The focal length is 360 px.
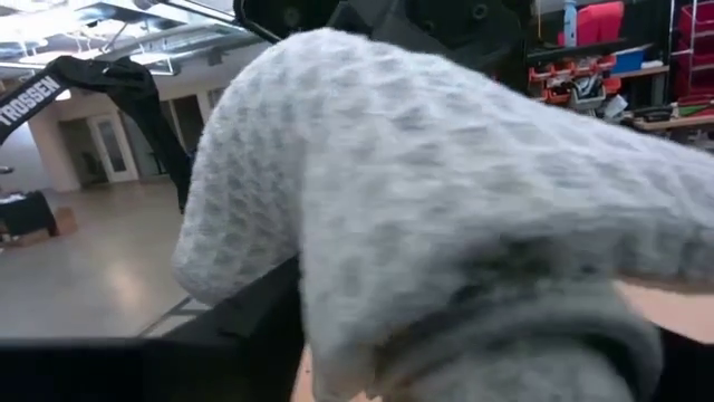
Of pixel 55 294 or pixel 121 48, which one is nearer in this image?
pixel 55 294

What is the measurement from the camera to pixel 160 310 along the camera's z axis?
7.153 feet

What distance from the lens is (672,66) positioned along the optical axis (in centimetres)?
339.8

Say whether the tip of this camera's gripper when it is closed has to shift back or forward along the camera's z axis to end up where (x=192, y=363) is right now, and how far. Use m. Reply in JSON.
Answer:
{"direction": "back", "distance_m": 0.066}

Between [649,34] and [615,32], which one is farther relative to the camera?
[649,34]

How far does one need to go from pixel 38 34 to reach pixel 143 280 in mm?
3590

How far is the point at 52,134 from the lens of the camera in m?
4.40

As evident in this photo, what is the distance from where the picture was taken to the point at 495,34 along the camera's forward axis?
14.5 centimetres

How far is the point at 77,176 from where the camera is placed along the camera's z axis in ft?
15.00

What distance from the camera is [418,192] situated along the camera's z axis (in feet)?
0.22

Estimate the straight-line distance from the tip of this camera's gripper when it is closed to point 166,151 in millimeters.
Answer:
651

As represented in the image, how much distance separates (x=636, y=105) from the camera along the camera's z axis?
3508 millimetres

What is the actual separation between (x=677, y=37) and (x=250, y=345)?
472.4 centimetres

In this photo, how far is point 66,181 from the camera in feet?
14.68

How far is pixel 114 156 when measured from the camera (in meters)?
4.67

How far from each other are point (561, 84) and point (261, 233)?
2195 mm

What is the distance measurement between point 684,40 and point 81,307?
5.44m

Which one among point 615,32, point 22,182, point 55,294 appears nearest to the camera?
point 615,32

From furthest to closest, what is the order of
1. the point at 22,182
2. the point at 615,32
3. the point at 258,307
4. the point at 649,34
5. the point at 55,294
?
1. the point at 22,182
2. the point at 649,34
3. the point at 55,294
4. the point at 615,32
5. the point at 258,307

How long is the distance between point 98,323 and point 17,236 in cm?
281.3

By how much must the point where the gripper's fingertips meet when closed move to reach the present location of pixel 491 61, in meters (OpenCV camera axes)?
(0.043, -0.075, 0.035)

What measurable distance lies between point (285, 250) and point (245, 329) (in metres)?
0.04

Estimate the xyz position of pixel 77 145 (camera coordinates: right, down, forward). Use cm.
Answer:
(-358.4, -72.0, 455.7)

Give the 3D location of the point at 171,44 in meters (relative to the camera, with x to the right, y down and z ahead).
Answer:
(-2.325, -1.960, 4.441)

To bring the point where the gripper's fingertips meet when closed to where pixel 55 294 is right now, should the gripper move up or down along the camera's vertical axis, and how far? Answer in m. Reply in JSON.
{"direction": "down", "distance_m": 0.668}

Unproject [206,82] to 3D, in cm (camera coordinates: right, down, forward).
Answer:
(-191.4, -151.4, 453.2)
